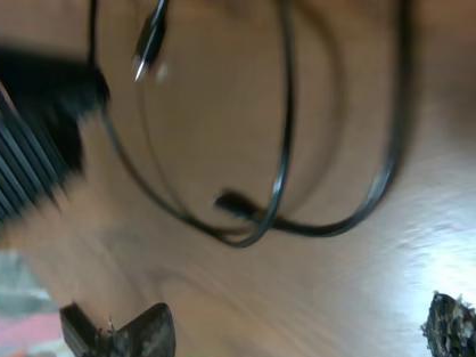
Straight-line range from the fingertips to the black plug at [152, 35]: 23 centimeters.
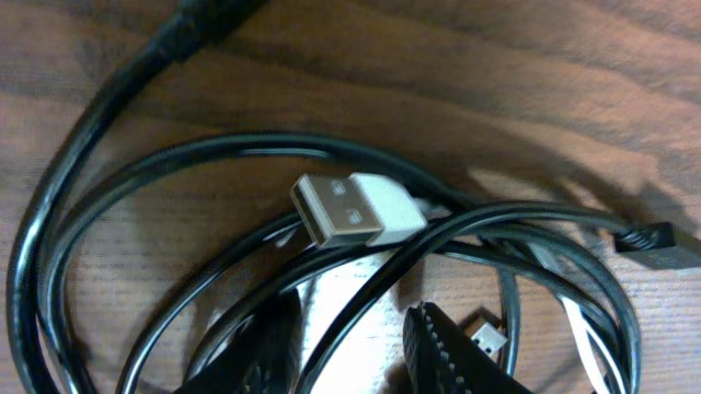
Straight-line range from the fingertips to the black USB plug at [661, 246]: 9 centimeters.
